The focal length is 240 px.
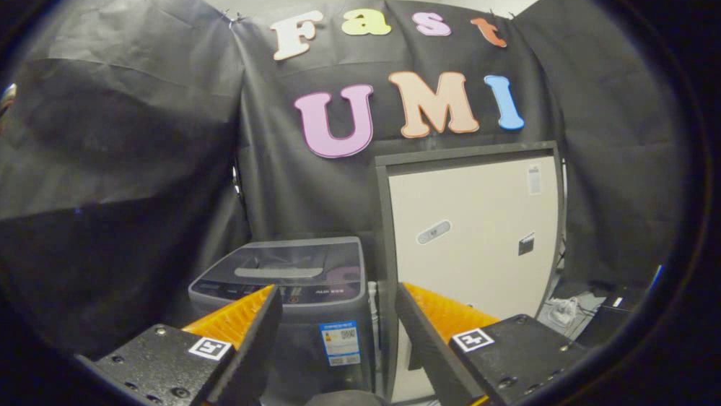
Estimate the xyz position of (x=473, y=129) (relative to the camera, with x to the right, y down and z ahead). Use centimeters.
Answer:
(20.0, -14.2, 36.2)

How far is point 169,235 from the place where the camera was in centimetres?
29.9

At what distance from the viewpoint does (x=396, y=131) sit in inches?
14.64

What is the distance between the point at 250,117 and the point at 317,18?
279 millimetres

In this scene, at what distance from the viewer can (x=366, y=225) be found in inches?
15.32

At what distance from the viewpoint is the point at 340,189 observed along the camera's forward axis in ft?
1.265

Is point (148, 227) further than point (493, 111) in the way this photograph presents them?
No

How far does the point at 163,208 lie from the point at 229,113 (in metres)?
0.235

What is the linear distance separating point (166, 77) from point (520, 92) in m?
0.687

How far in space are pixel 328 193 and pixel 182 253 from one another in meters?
0.285

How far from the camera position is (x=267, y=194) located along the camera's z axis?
0.384m

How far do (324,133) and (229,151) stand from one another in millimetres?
191

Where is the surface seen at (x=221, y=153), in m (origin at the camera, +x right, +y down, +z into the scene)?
(-0.256, -0.103, 0.374)

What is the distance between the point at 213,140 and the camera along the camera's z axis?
1.164 feet

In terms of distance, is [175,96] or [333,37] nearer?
[175,96]

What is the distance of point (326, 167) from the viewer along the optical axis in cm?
38.5

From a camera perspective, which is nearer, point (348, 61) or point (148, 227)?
point (148, 227)

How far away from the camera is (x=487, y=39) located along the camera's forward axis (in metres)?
0.331

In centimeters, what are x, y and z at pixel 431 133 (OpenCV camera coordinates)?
(12.1, -13.1, 36.7)

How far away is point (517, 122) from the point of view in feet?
1.170

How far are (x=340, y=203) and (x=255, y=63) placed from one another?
0.353 metres
